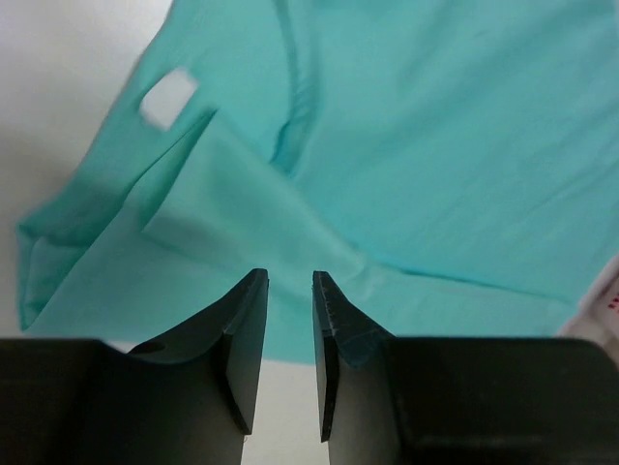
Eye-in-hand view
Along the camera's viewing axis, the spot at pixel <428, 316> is 353 millimeters out.
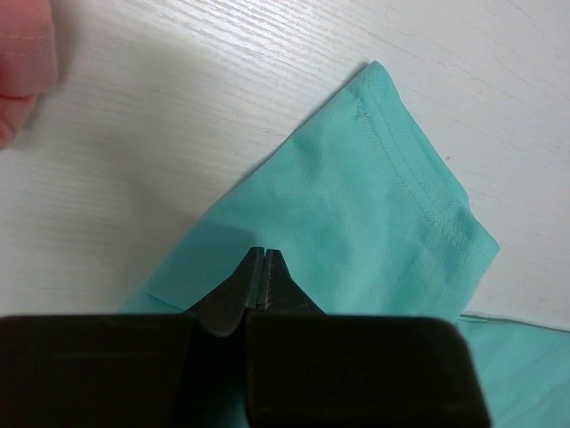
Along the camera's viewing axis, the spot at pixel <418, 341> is 32 millimeters out.
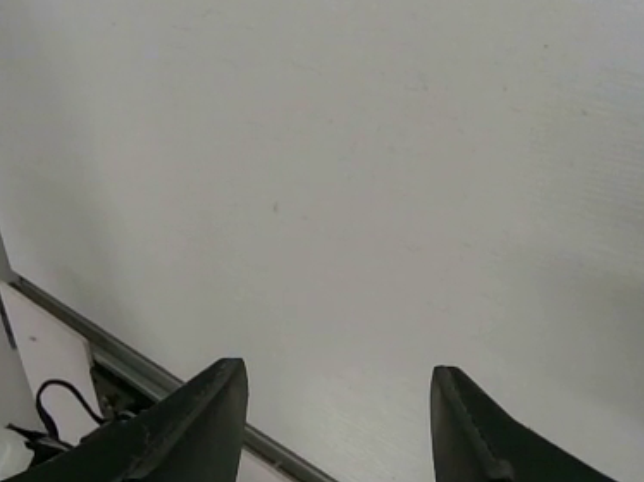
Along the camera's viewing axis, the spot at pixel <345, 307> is 407 millimeters out.
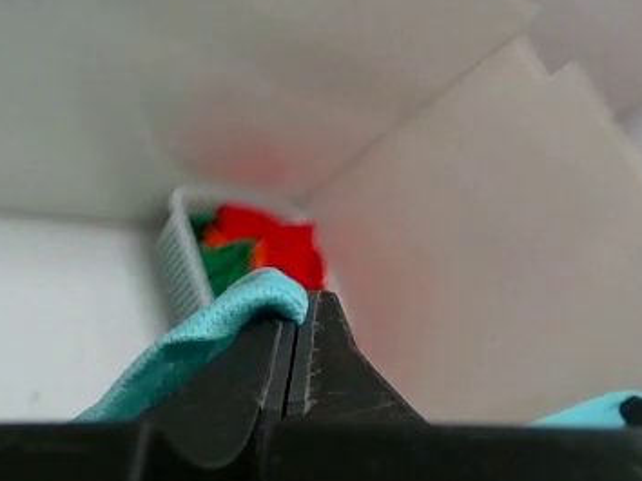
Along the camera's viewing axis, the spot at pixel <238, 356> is 103 millimeters out.
